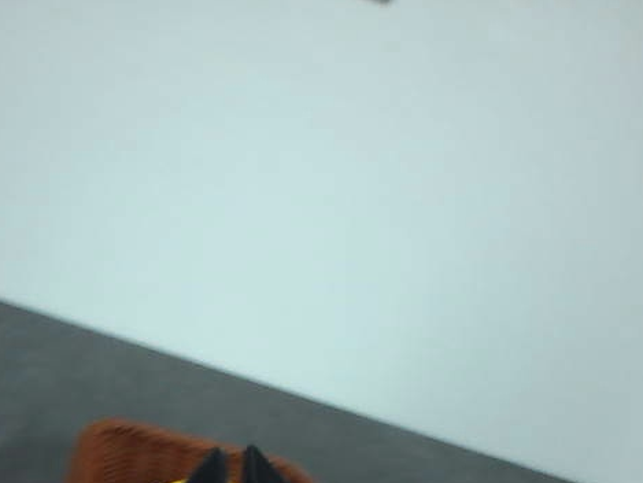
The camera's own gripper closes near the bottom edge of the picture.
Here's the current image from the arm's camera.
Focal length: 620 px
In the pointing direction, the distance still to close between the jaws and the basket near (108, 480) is 30.0 cm.
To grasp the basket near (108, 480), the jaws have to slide left.
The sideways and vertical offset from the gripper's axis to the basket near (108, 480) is 9.8 cm left and 21.6 cm down.
